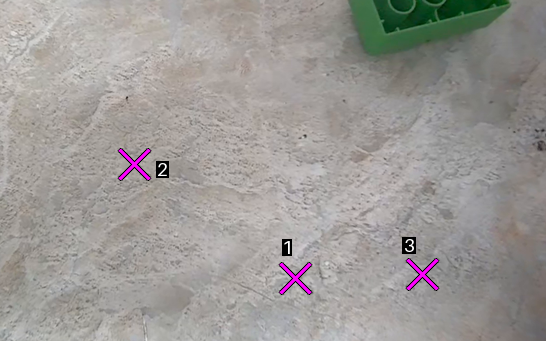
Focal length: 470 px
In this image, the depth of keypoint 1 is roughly 0.217 m.
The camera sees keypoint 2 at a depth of 0.213 m.
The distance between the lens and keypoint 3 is 0.228 m.
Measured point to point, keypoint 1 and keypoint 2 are 0.087 m apart.
